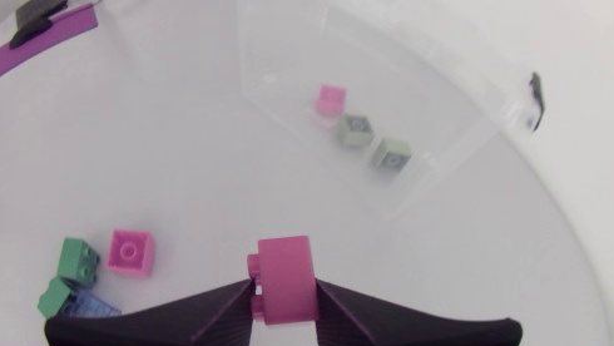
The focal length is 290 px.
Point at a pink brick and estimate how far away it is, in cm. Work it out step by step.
Location: (288, 268)
Edges: (278, 238), (286, 322)
Span in pixels = sqrt((286 - 278)**2 + (322 - 238)**2) = 84 px
True span ~ 3.2 cm
Depth = focal length * true span / span in pixels = 290 * 3.2 / 84 = 11.0 cm
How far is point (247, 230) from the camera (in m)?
0.24
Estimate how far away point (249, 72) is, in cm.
28.4
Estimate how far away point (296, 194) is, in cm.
26.3
